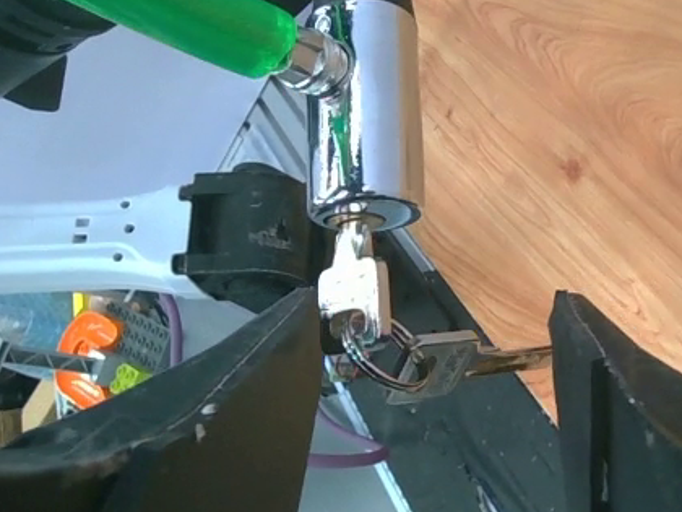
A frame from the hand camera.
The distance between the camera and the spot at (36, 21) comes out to 21.7 cm.
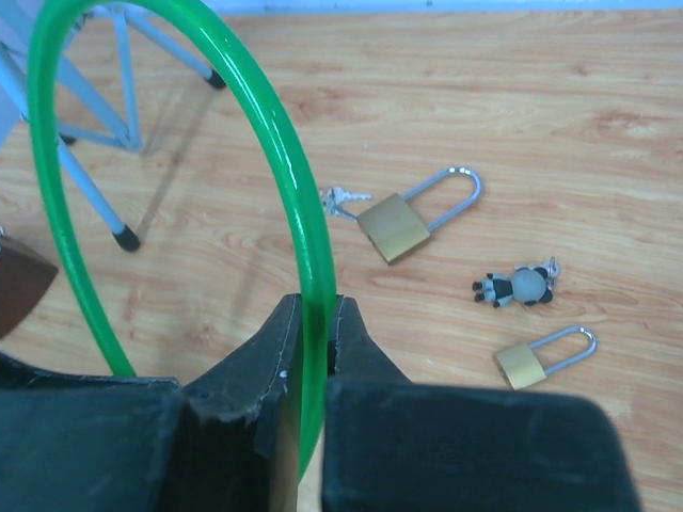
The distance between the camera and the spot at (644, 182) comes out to 39.1 cm.
